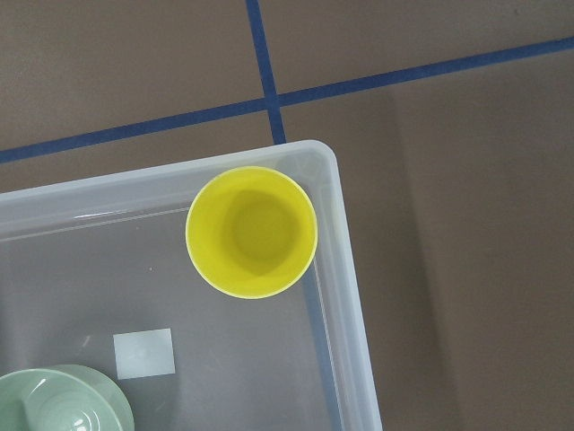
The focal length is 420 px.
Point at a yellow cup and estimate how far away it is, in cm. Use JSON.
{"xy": [250, 232], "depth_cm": 30.4}
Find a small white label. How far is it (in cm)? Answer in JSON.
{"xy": [143, 352], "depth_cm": 32.0}
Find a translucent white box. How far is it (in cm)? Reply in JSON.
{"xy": [350, 296], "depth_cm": 29.2}
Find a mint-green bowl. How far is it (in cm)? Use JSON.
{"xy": [58, 399], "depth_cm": 31.7}
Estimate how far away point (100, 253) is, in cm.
32.3
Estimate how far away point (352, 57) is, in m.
0.329
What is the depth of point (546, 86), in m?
0.328
